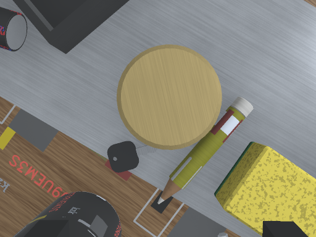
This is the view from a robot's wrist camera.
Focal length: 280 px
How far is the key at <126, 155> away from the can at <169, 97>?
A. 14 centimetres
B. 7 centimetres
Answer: B
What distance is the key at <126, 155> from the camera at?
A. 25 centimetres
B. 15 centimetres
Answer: A
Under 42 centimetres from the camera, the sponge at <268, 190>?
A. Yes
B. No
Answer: A
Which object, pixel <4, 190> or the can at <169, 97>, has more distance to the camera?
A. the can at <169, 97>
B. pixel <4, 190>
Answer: B
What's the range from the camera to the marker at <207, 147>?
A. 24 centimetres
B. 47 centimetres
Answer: A
